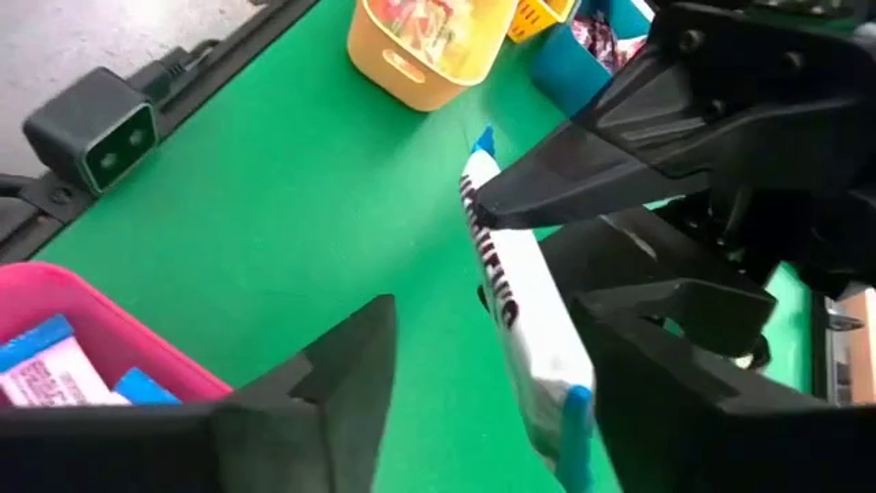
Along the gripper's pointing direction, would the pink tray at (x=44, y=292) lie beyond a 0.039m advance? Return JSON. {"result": true}
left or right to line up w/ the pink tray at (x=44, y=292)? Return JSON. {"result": "left"}
